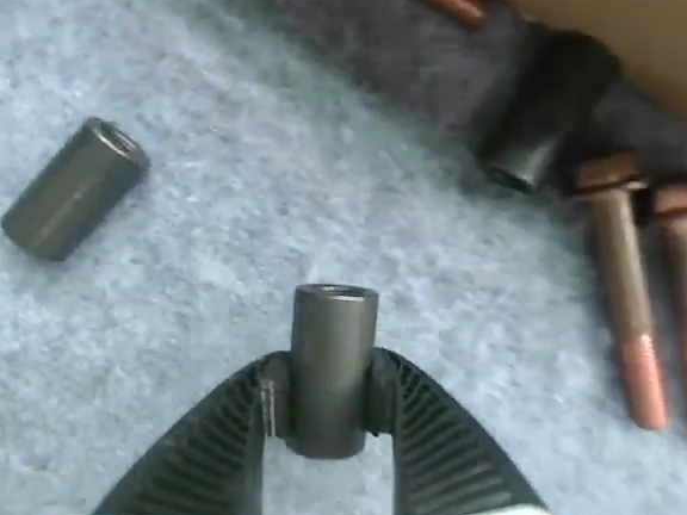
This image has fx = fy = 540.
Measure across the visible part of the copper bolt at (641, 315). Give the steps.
Actual span ≈ 7.2 cm
Opposite edges: (605, 159), (667, 423)
Span in the image = √((667 - 605)² + (423 - 159)²) = 271 px
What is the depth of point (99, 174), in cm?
13.4
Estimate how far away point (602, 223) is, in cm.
13.3
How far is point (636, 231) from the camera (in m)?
0.134
